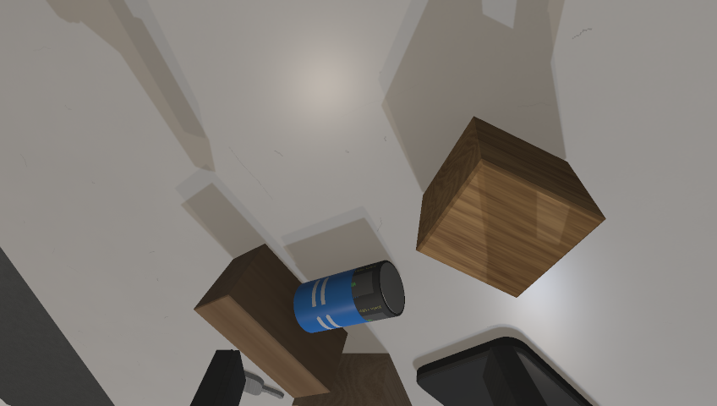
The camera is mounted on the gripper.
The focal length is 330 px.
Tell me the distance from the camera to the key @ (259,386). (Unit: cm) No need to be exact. 26 cm
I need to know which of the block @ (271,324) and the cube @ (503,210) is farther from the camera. the block
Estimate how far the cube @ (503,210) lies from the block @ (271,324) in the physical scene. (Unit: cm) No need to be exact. 12 cm
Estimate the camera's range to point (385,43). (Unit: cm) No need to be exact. 11 cm
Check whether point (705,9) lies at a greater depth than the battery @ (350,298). nope
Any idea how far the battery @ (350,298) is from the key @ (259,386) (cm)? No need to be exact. 17 cm
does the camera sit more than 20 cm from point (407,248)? nope
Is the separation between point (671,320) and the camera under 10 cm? nope
